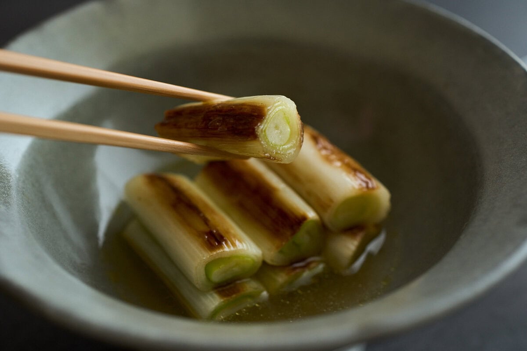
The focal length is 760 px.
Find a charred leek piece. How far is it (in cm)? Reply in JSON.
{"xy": [239, 126], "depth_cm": 19.8}
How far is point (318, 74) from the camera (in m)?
0.27
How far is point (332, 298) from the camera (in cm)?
21.8
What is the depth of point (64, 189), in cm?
23.2
